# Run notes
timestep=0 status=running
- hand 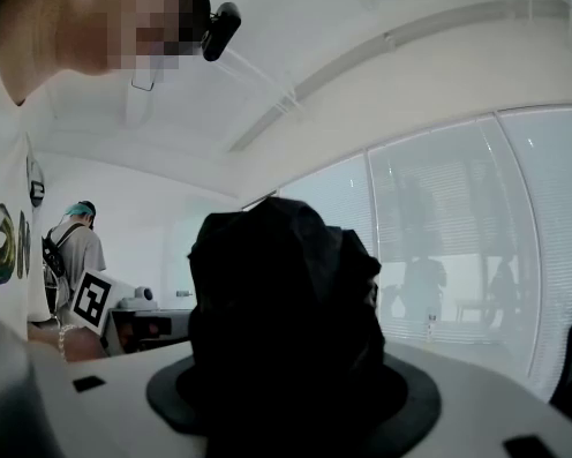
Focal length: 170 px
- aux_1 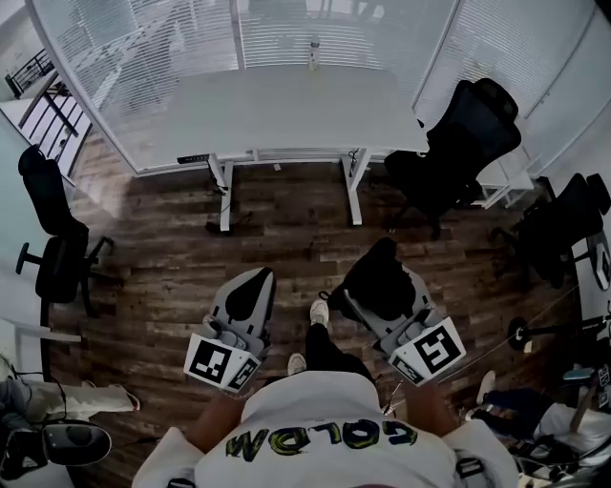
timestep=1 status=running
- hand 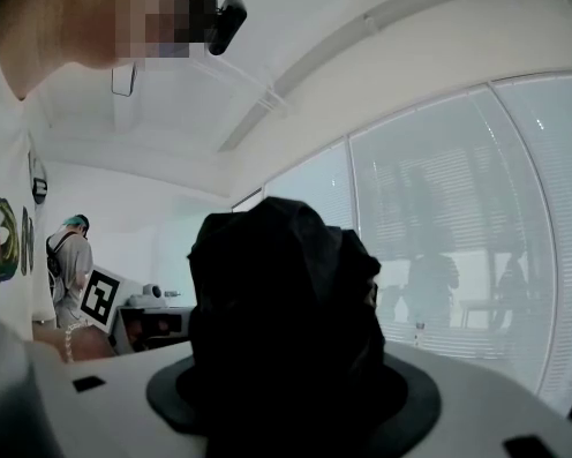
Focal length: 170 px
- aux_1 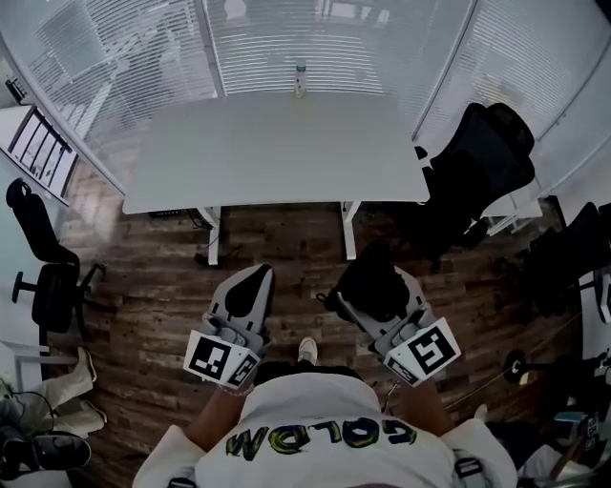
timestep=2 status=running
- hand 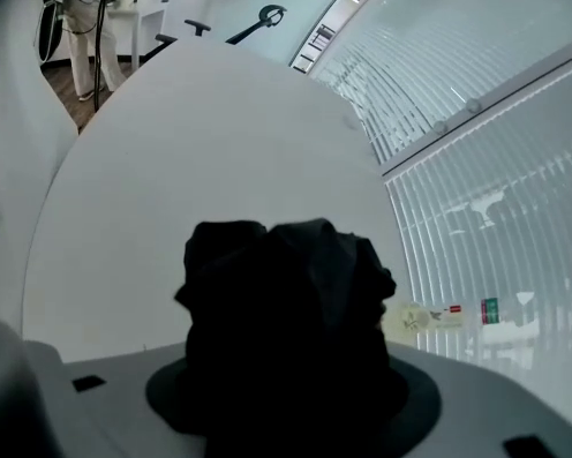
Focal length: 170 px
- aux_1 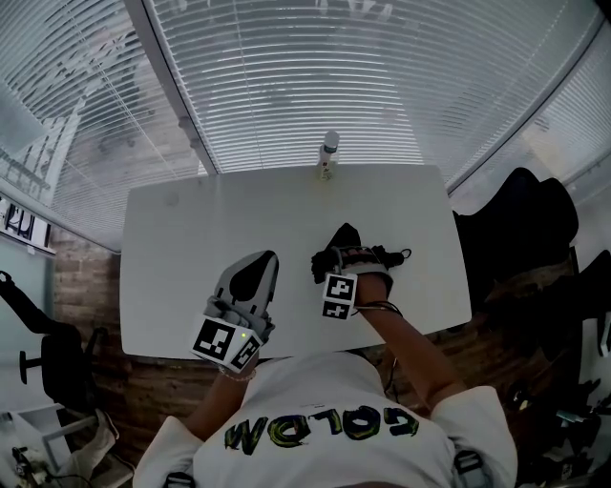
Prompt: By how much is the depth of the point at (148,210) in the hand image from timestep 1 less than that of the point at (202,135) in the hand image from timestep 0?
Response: 0.55 metres

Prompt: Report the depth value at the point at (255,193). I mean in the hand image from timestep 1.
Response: 2.38 metres

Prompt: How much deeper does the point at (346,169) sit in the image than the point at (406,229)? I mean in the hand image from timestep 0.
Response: 0.49 metres

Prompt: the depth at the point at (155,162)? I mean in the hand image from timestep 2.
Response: 0.20 metres

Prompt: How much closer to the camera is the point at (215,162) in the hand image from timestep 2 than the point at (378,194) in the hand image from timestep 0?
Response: 1.07 metres

